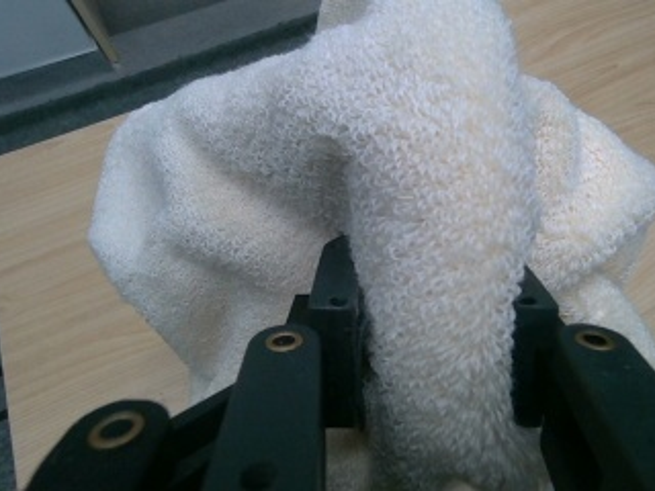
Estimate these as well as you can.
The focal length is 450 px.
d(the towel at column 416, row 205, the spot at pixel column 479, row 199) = 0.01 meters
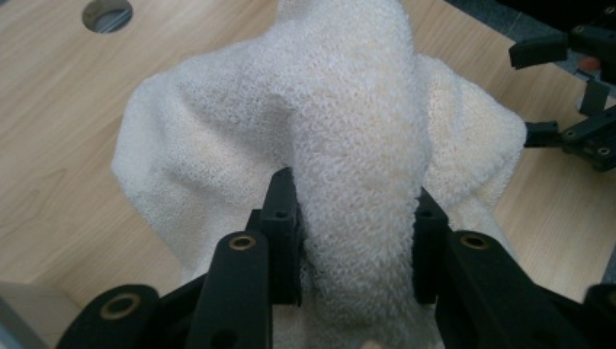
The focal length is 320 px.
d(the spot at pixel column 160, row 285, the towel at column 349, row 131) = 0.22 meters
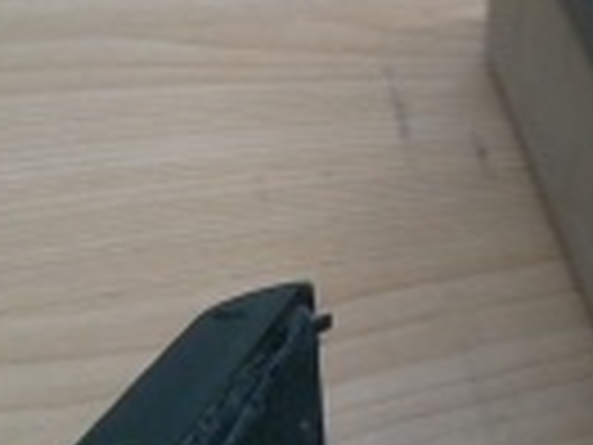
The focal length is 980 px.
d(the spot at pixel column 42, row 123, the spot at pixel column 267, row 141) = 0.06 meters
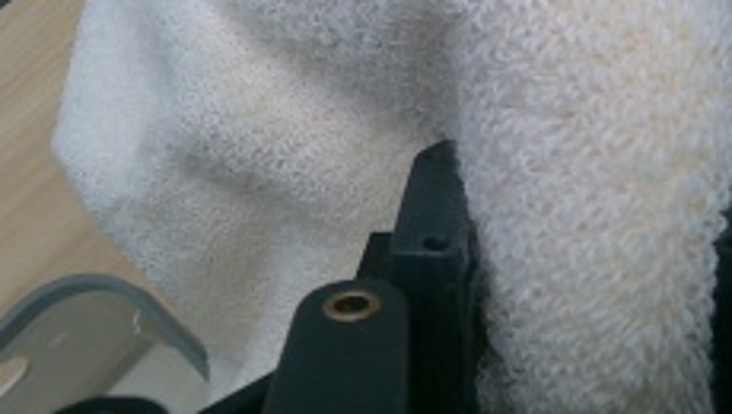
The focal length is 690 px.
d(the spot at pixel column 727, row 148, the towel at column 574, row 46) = 0.02 meters
